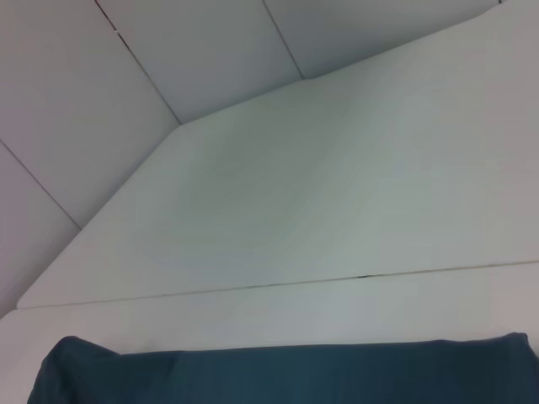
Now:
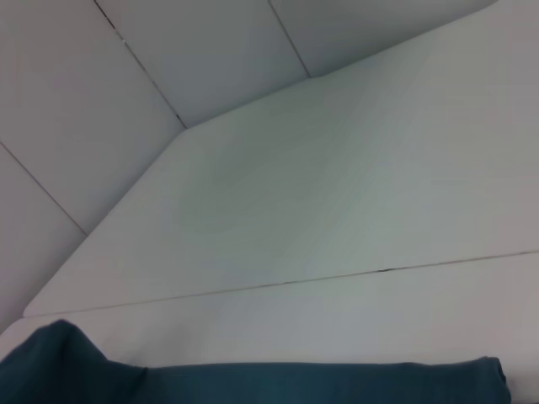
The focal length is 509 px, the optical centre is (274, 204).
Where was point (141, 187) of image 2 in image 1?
[135, 182]
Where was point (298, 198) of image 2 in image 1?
[287, 200]
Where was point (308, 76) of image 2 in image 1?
[302, 77]
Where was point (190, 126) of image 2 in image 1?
[185, 122]
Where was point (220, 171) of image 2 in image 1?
[213, 170]
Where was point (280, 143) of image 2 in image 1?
[272, 144]
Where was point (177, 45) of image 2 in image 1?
[173, 42]
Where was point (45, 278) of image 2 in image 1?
[39, 270]
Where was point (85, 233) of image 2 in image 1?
[79, 227]
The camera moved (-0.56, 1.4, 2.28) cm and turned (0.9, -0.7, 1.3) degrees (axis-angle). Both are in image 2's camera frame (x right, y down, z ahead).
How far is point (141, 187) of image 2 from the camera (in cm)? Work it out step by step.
In image 1: (135, 182)
Lens distortion: small
Without the rotation = (135, 182) rotated by (-0.9, 0.7, -1.3) degrees = (141, 193)
Shift in y = 193 − 187 = 6 px, too small to triangulate
Depth ≈ 110.4 cm
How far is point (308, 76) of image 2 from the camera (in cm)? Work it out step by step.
In image 1: (302, 77)
Lens distortion: small
Without the rotation = (302, 77) rotated by (-0.9, 0.7, -1.3) degrees = (305, 85)
Shift in y = 85 − 76 = 9 px, too small to triangulate
Depth ≈ 104.2 cm
